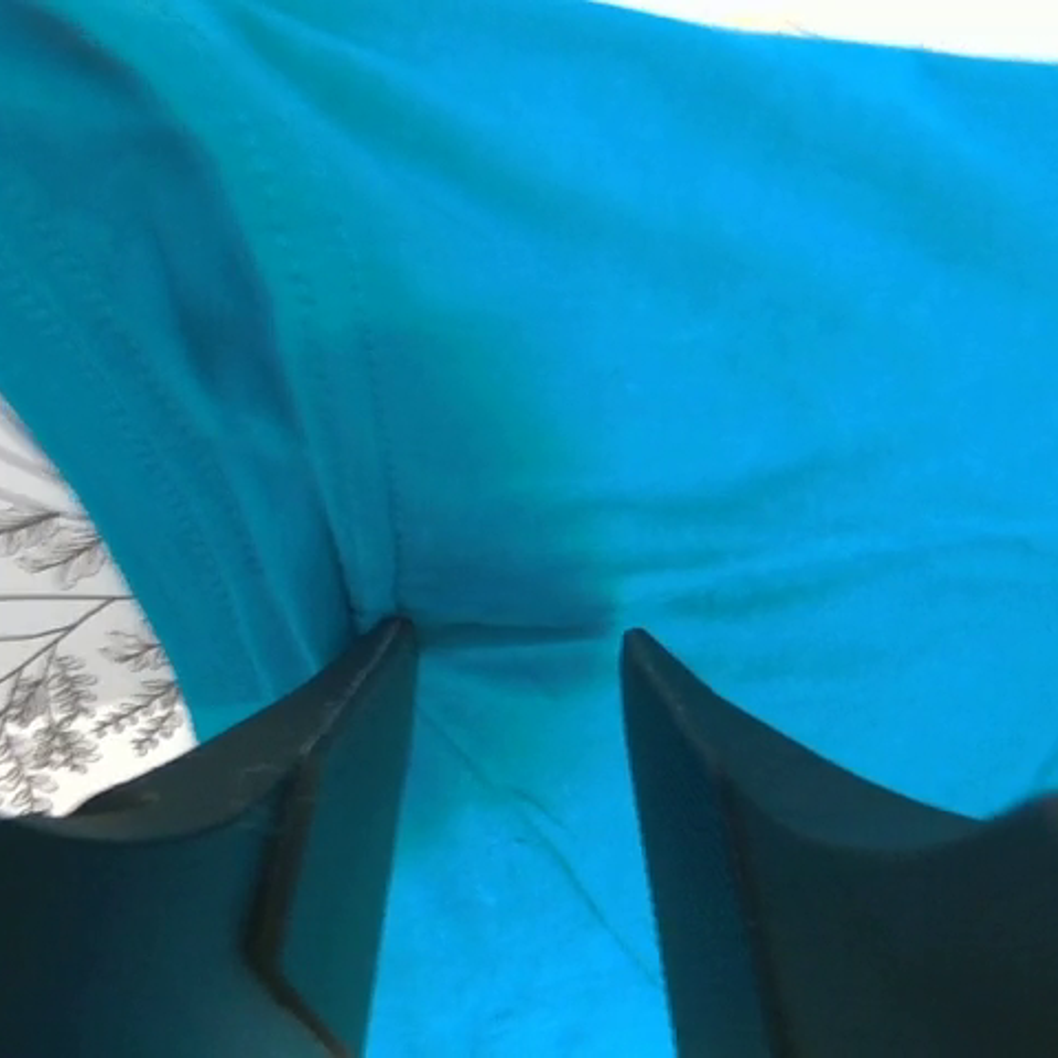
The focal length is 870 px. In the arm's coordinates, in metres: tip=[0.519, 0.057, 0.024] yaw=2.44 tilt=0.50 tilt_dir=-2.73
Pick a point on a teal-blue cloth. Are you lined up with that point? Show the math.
Teal-blue cloth: pixel (538, 329)
Where the gripper would land: (501, 621)
Gap right in the image ≈ 0.006 m
Gap up in the image ≈ 0.052 m
Image right, in the arm's axes = (cos(yaw), sin(yaw)) = (cos(2.44), sin(2.44)) = (-0.764, 0.645)
Image up, in the arm's axes = (-sin(yaw), cos(yaw)) = (-0.645, -0.764)
Move = gap right · image right + gap up · image up = 0.006 · (-0.764, 0.645) + 0.052 · (-0.645, -0.764) = (-0.038, -0.036) m
Target = tip + move = (0.519, 0.057) + (-0.038, -0.036) = (0.481, 0.021) m
Length of the move = √((-0.038)² + (-0.036)²) = 0.052 m
Lined up (within 0.02 m)? 0.052 ≥ 0.02, so no
